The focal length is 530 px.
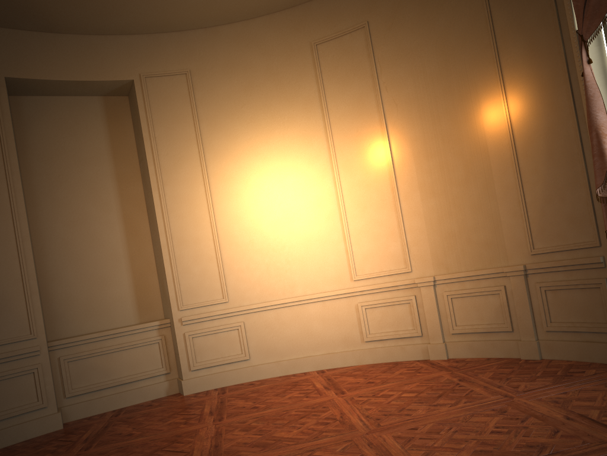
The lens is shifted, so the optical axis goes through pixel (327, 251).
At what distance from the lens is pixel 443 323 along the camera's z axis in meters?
5.62

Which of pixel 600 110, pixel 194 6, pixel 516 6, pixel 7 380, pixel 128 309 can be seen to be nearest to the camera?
pixel 600 110

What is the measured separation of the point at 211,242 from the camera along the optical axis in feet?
20.5

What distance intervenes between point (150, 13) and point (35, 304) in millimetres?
3364

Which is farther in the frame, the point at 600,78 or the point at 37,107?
the point at 37,107

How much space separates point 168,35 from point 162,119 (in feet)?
3.38

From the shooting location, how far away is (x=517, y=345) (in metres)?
5.05

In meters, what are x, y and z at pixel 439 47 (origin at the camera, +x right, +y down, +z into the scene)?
(1.14, -2.09, 5.36)

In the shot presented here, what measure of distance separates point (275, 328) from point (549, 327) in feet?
9.95

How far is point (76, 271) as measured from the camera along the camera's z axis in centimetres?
616

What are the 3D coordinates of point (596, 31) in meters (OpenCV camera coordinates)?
(2.17, -1.79, 4.26)

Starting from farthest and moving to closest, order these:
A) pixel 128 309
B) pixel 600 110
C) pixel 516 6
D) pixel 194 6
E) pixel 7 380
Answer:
pixel 128 309 > pixel 194 6 > pixel 7 380 > pixel 516 6 > pixel 600 110

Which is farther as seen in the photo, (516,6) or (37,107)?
(37,107)

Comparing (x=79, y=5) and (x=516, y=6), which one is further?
(x=79, y=5)

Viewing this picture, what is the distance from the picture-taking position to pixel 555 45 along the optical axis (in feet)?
14.4

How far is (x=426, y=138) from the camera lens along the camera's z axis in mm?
5553

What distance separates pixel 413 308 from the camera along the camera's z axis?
227 inches

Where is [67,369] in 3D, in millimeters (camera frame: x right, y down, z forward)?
(-2851, 1281, 5753)

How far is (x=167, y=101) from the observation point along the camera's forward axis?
20.5 ft

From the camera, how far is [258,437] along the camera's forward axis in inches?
157

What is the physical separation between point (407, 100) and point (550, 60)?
1.58 metres

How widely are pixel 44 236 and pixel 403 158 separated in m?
4.19

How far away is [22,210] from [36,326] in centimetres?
121
